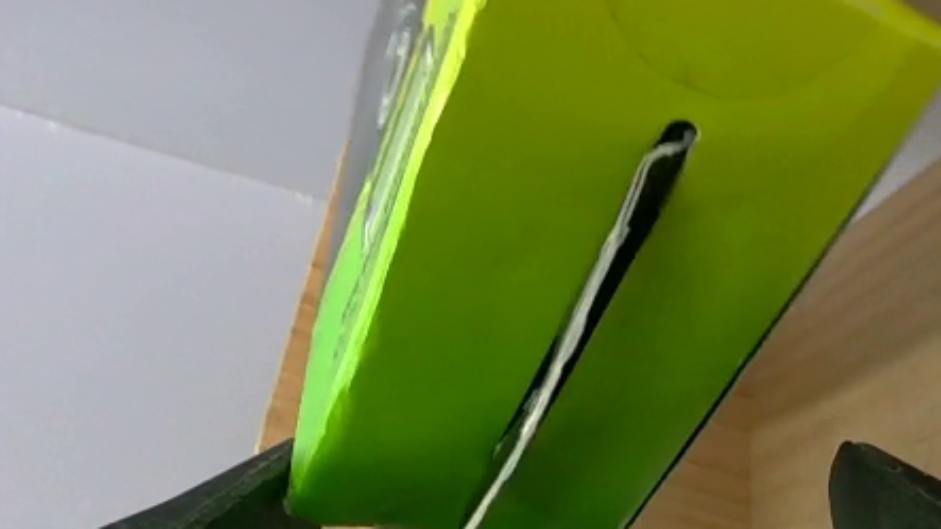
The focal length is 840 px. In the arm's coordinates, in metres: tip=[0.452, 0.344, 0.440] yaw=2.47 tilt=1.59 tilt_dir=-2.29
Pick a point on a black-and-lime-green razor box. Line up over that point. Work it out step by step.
Black-and-lime-green razor box: at (634, 98)
Going straight down, the gripper lands: right of the image
Offset right in the image ~ 0.071 m (measured in the arm's xy plane; from this camera angle, the point appears left of the landing spot)
Offset up in the image ~ -0.010 m
Image right, in the arm's axes = (cos(yaw), sin(yaw)) = (cos(2.47), sin(2.47)) = (-0.783, 0.622)
Image up, in the arm's axes = (-sin(yaw), cos(yaw)) = (-0.622, -0.783)
Move = offset right * image right + offset up * image up = 0.071 * (-0.783, 0.622) + (-0.010) * (-0.622, -0.783) = (-0.049, 0.052) m
Goal = tip + move = (0.452, 0.344) + (-0.049, 0.052) = (0.403, 0.396) m
Distance to move = sqrt((-0.049)**2 + 0.052**2) = 0.071 m
Already lined up (within 0.02 m)? 0.071 >= 0.02, so no
